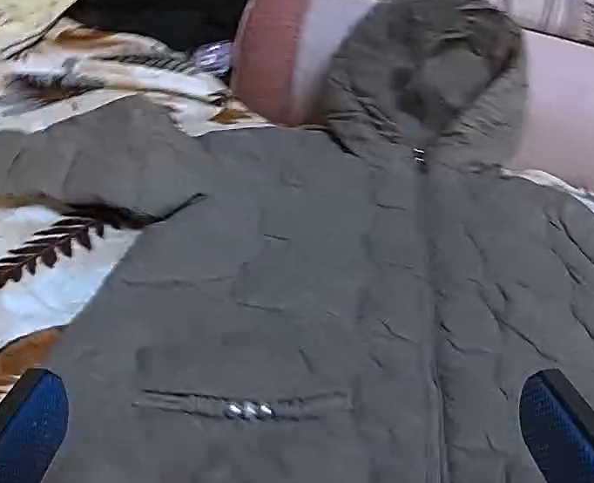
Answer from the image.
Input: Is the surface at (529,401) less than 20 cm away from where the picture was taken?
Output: Yes
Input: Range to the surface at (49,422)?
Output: Around 9.9 cm
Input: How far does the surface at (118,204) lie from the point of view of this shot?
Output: Around 46.1 cm
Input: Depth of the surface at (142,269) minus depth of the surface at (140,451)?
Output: Around 13.3 cm
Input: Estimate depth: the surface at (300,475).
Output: Around 28.6 cm
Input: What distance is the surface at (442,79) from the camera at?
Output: Around 69.8 cm
